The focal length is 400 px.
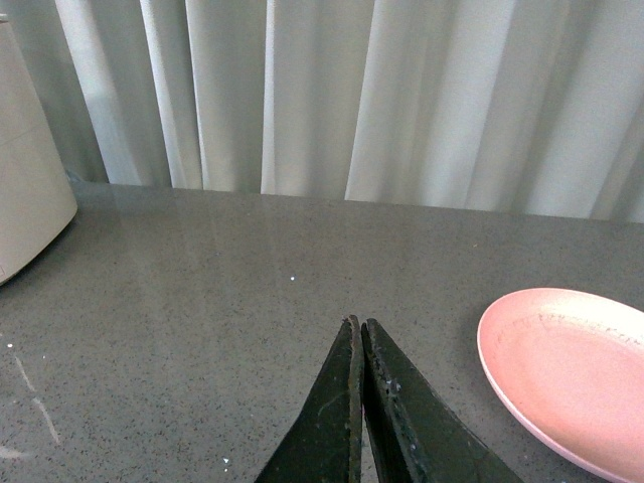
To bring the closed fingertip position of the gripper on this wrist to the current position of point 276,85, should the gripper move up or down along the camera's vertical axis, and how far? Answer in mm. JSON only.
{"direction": "up", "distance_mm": 268}

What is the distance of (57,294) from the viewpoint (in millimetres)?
498

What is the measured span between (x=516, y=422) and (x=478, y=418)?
33 millimetres

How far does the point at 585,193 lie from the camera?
654mm

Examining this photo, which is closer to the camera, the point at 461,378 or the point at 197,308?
the point at 461,378

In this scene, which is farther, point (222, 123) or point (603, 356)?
point (222, 123)

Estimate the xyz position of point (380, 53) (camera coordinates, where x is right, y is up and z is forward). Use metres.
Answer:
(0.085, 0.275, 0.568)

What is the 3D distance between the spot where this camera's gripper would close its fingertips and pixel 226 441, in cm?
28.1

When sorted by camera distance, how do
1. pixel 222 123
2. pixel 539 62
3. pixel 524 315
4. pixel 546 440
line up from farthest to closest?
1. pixel 222 123
2. pixel 539 62
3. pixel 524 315
4. pixel 546 440

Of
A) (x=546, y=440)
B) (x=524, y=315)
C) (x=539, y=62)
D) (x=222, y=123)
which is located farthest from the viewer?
(x=222, y=123)

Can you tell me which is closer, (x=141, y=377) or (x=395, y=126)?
(x=141, y=377)

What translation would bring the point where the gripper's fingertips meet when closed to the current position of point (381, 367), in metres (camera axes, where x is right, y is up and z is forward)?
(0.003, -0.002, -0.023)

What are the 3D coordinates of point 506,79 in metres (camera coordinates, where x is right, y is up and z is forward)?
(0.268, 0.242, 0.575)

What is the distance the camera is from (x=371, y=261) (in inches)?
22.12

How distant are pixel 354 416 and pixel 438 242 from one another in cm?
56.6

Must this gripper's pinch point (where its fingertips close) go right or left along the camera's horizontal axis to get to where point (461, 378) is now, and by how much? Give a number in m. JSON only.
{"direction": "right", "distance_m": 0.126}

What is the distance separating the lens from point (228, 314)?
466mm

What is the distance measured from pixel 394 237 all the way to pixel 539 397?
0.307 m

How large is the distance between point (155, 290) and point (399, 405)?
19.34 inches

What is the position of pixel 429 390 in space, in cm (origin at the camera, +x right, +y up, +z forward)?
(2.0, -2.6, 7.4)

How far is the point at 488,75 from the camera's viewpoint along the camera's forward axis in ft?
1.865

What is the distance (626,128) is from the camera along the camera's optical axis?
1.926 ft

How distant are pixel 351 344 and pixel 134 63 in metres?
0.732

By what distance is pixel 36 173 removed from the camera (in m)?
0.536

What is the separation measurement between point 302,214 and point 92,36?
0.423 meters

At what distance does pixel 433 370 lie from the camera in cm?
39.4

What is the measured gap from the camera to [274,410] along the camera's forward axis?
0.356m
